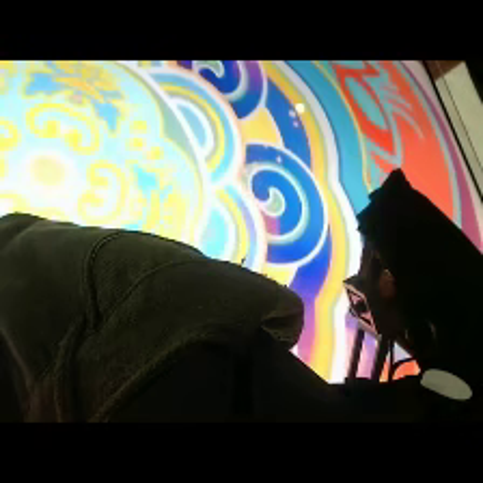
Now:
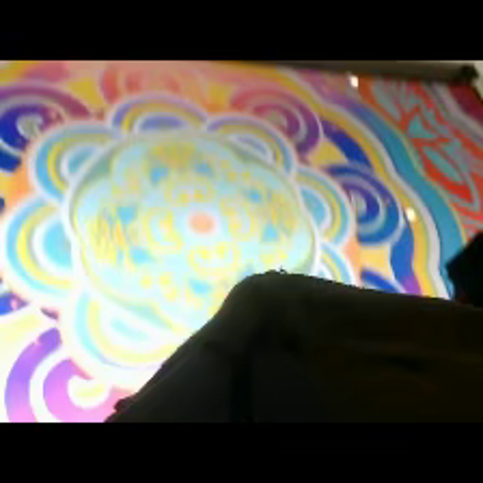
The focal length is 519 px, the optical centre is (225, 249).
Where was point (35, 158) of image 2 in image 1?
out of view
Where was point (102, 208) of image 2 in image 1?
out of view
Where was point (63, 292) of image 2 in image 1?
out of view
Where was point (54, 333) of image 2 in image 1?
out of view
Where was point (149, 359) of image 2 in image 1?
out of view
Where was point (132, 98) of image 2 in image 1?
out of view
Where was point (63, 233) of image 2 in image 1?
out of view
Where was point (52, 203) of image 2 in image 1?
out of view
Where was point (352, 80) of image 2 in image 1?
out of view
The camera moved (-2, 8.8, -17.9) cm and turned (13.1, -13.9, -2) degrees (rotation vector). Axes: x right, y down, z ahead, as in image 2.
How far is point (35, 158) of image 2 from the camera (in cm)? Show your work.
In image 1: out of view, so can't triangulate
Depth ≈ 78.1 cm
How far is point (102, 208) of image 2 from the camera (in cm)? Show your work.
In image 1: out of view, so can't triangulate
Depth ≈ 76.6 cm
